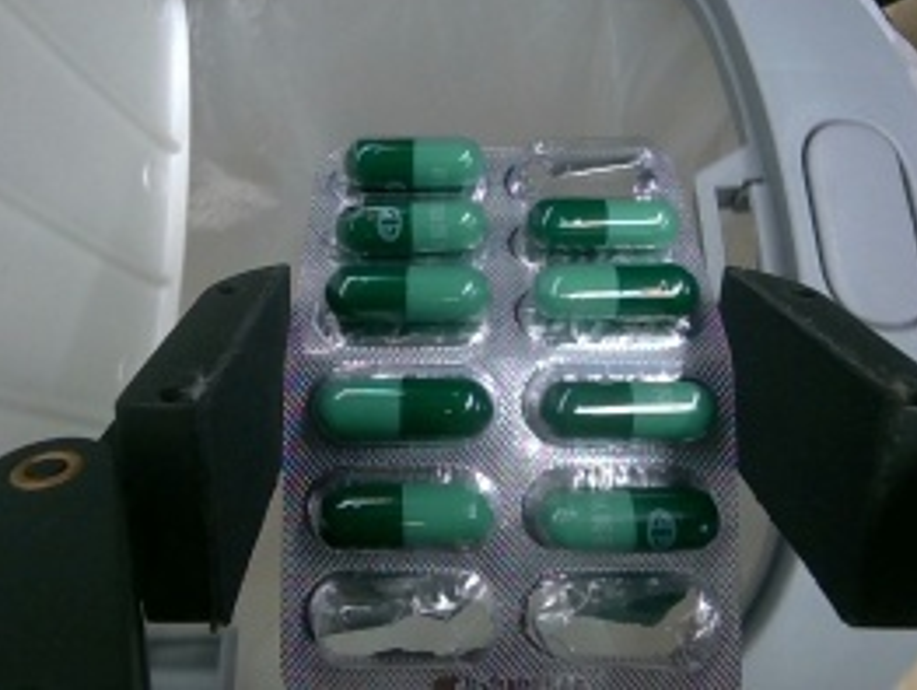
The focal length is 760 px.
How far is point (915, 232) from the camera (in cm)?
14.2
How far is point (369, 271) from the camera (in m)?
0.090
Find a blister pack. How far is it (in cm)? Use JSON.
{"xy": [512, 432], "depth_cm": 8.5}
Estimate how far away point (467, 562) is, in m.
0.080
